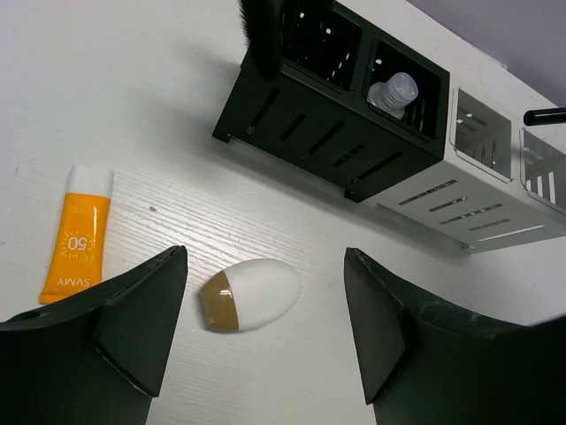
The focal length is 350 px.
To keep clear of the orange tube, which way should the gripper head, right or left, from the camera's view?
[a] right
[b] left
[a] right

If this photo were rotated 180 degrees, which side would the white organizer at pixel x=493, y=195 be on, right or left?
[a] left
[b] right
[a] left

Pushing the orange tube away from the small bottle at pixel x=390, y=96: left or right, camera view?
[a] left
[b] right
[a] left

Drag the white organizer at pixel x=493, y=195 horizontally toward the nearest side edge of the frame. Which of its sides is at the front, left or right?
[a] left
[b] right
[b] right

